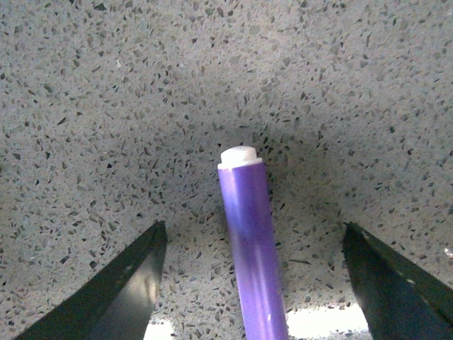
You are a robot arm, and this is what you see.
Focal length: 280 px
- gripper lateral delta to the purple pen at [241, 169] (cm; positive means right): -0.4
